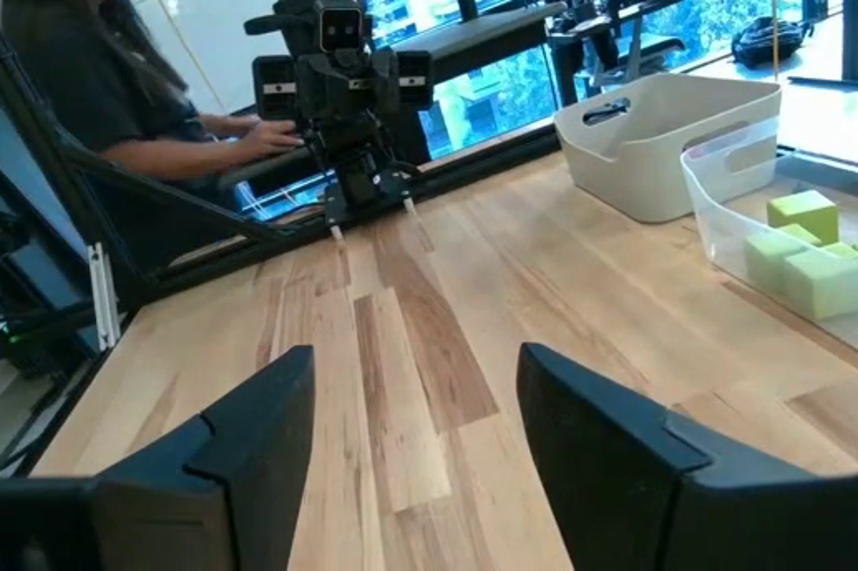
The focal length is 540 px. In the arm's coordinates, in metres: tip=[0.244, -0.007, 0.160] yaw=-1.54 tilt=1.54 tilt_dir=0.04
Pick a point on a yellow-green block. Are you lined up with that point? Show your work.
Yellow-green block: pixel (802, 208)
Spot straight below the gripper: below the image
Error right in the image ≈ 0.254 m
Error up in the image ≈ 0.260 m
Image right, in the arm's axes = (cos(yaw), sin(yaw)) = (cos(-1.54), sin(-1.54)) = (0.031, -1.000)
Image up, in the arm's axes = (-sin(yaw), cos(yaw)) = (1.000, 0.031)
Move = error right × image right + error up × image up = 0.254 × (0.031, -1.000) + 0.260 × (1.000, 0.031) = (0.268, -0.246) m
Target = tip + move = (0.244, -0.007) + (0.268, -0.246) = (0.512, -0.253) m
Distance to move = √(0.268² + (-0.246)²) = 0.364 m
Lined up (within 0.02 m)? 0.364 ≥ 0.02, so no
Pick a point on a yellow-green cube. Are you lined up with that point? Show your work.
Yellow-green cube: pixel (784, 241)
Spot straight below the gripper: below the image
Error right in the image ≈ 0.202 m
Error up in the image ≈ 0.201 m
Image right, in the arm's axes = (cos(yaw), sin(yaw)) = (cos(-1.54), sin(-1.54)) = (0.031, -1.000)
Image up, in the arm's axes = (-sin(yaw), cos(yaw)) = (1.000, 0.031)
Move = error right × image right + error up × image up = 0.202 × (0.031, -1.000) + 0.201 × (1.000, 0.031) = (0.207, -0.196) m
Target = tip + move = (0.244, -0.007) + (0.207, -0.196) = (0.451, -0.203) m
Distance to move = √(0.207² + (-0.196)²) = 0.285 m
Lined up (within 0.02 m)? 0.285 ≥ 0.02, so no
